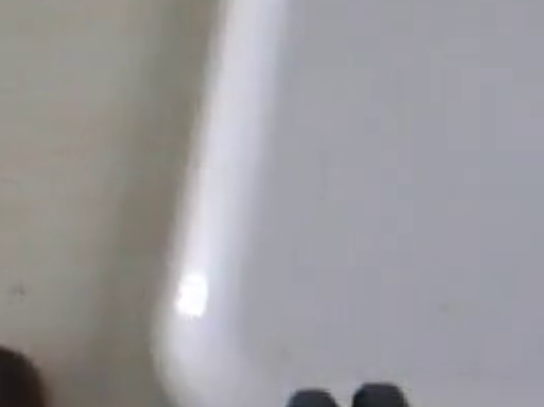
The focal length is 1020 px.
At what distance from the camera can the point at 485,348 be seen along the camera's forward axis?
0.246m

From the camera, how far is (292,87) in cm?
29.7

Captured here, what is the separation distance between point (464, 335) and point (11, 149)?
0.533ft

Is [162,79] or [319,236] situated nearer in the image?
[319,236]

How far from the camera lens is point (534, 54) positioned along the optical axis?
10.64 inches

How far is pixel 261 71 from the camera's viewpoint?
0.299 m

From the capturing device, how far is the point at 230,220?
0.283 m

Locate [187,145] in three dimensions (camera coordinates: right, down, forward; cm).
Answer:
(-2.5, -1.7, 30.6)

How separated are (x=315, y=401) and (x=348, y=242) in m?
0.161

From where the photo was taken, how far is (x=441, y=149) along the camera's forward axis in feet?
0.888

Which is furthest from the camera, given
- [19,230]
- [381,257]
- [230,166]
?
[19,230]

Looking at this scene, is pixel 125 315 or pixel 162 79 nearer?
pixel 125 315

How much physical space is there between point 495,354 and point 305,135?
85mm

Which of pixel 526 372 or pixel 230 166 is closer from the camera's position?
pixel 526 372

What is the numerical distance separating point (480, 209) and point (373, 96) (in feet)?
0.158

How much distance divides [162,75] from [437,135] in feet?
0.311

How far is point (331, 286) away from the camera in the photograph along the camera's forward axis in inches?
10.55

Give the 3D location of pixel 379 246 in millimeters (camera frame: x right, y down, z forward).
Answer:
(28, 11, 267)

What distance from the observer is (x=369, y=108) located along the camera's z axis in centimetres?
28.4

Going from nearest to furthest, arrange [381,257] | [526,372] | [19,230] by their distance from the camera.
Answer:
[526,372]
[381,257]
[19,230]

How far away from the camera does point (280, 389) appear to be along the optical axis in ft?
0.858

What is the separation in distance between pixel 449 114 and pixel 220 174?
0.217 ft

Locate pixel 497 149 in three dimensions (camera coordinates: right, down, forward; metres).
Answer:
(0.059, -0.014, 0.264)
